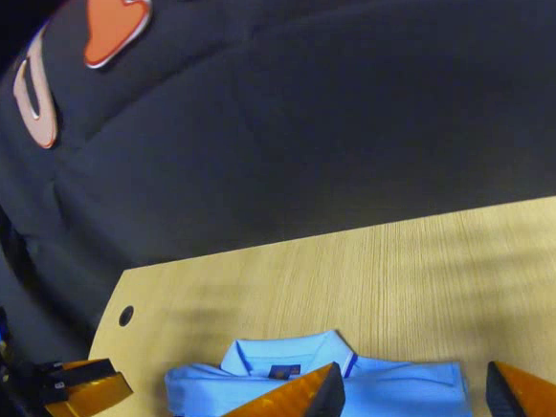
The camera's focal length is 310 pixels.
Q: Could you estimate how far the point at (299, 207) is from the camera?
A: Approximately 0.386m
Q: what is distance of the point at (211, 181) to the camera
A: Approximately 0.376m
Q: Would the point at (234, 153) be more than 0.78m from the camera in this shot? Write 1 for yes and 0 for no.
A: 0
Q: How far from the point at (204, 334) is the point at (299, 207)?
A: Approximately 0.236m
Q: Could you check if the point at (204, 334) is closer to the camera than 0.53m? Write 1 for yes and 0 for no.
A: 1
Q: what is distance of the point at (321, 62) to the camera
A: Approximately 0.222m
